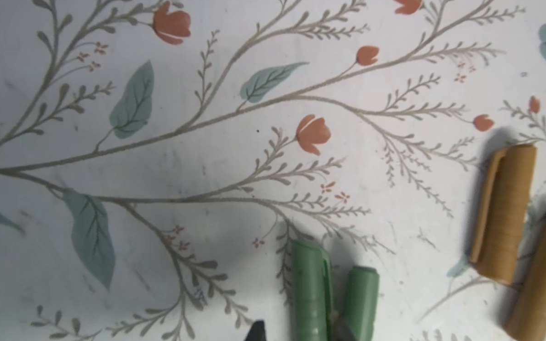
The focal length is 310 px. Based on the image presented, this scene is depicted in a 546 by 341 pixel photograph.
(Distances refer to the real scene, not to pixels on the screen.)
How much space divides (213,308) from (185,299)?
0.012 metres

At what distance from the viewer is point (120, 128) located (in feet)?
0.429

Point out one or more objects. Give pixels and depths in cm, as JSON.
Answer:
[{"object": "green pen cap", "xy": [311, 315], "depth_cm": 12.0}]

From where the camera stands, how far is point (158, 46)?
131 millimetres

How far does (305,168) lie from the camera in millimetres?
132

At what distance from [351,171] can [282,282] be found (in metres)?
0.053

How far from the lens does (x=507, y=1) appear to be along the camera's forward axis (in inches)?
5.30

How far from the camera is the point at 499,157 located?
0.128 m

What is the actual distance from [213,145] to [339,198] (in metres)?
0.058

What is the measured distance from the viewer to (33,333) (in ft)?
0.424

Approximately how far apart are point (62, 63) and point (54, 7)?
0.022 m

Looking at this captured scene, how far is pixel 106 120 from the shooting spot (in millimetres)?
131

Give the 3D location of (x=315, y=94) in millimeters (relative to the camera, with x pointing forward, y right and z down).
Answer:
(132, 19, -31)

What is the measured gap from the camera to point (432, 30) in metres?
0.134

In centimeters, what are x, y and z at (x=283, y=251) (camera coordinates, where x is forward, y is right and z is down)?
(13.1, 0.5, 3.2)
